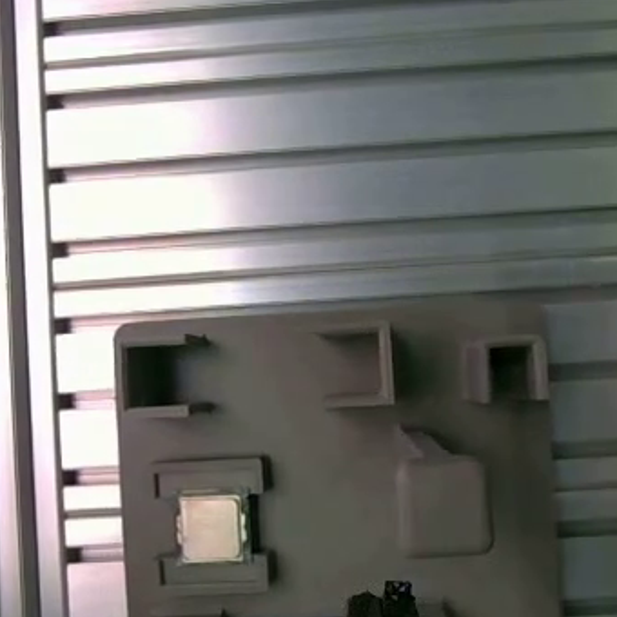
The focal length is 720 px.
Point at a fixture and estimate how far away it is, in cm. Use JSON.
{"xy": [342, 498], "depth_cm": 36.1}
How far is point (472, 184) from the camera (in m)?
0.371
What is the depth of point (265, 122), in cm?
37.6
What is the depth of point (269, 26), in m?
0.378
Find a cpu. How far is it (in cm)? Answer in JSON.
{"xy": [213, 527], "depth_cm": 34.9}
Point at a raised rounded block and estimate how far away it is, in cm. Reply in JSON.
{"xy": [445, 498], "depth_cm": 22.1}
